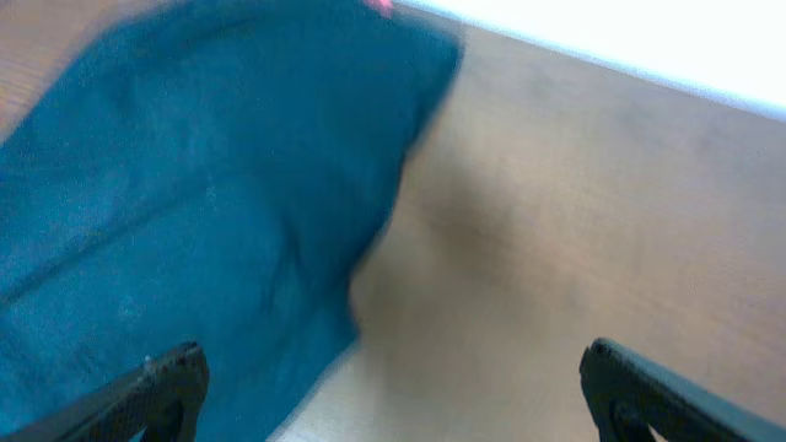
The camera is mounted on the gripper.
Operator: The navy garment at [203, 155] left of the gripper? Answer yes or no.
Robot: Yes
